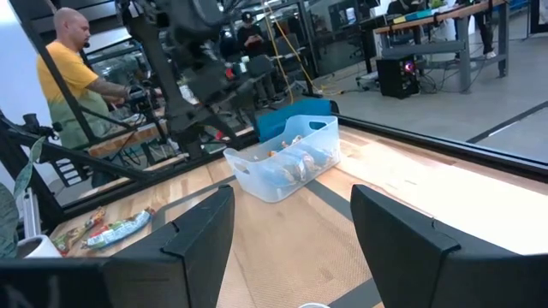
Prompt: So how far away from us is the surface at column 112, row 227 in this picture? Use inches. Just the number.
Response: 20.0

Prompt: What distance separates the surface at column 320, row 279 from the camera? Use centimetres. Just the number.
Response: 29.5

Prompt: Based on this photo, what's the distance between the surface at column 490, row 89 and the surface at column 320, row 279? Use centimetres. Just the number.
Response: 341.6

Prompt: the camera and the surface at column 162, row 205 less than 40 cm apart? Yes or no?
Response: No

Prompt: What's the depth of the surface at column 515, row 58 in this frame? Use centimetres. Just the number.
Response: 341.0

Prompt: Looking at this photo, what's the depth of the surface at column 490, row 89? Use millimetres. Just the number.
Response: 2815

